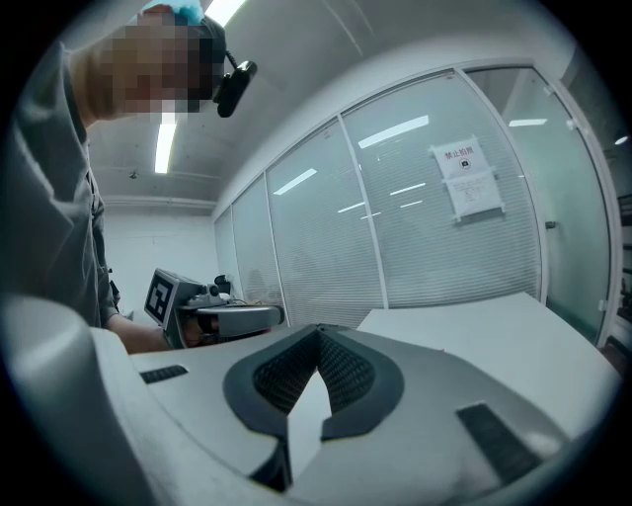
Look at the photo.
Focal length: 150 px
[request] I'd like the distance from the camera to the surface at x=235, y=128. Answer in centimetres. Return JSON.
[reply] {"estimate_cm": 197.8}
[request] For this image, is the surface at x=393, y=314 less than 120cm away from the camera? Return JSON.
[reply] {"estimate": true}
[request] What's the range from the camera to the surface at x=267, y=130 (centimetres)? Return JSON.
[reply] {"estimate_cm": 164.8}
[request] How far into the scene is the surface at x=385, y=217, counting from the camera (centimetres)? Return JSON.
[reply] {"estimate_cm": 91.6}
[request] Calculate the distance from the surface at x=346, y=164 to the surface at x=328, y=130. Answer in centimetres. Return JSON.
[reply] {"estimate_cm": 42.8}
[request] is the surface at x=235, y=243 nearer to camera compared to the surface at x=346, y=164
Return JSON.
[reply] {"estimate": false}
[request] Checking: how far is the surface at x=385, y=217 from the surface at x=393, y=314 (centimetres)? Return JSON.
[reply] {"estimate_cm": 61.8}
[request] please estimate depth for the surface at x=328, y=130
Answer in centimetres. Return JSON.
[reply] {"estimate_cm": 111.5}
